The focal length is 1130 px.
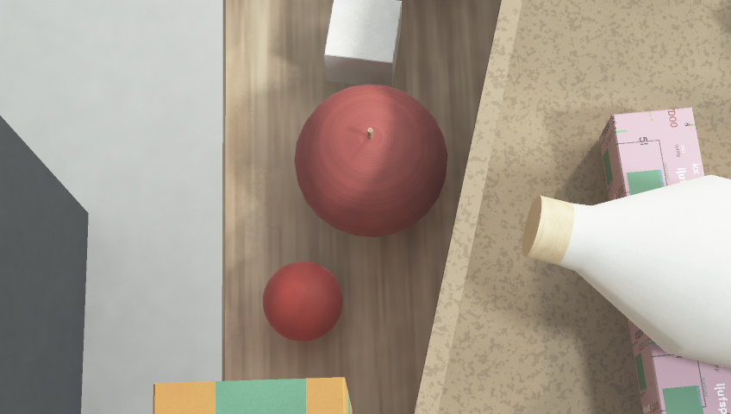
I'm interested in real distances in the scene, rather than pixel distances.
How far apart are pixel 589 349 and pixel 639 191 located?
9.0cm

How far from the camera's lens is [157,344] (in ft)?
5.067

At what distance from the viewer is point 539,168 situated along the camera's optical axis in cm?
64.2

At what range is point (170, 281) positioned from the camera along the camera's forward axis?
1569mm

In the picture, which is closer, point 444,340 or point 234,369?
point 444,340

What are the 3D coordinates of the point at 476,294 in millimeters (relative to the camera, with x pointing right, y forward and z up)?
(61, 622, -48)

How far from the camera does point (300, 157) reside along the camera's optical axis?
591mm

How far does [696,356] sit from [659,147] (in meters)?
0.127

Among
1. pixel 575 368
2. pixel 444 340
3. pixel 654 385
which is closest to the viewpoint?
pixel 444 340

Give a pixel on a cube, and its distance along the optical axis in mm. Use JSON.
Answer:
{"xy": [363, 41], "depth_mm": 627}

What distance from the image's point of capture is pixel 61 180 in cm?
161.3

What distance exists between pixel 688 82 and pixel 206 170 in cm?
104.5

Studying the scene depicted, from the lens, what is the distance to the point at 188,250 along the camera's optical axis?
1.581m

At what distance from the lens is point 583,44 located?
2.175ft

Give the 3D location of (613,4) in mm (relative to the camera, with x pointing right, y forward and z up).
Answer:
(147, 670, 120)

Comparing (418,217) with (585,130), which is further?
(585,130)

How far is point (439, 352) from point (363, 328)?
129 millimetres

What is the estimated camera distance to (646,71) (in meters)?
0.658
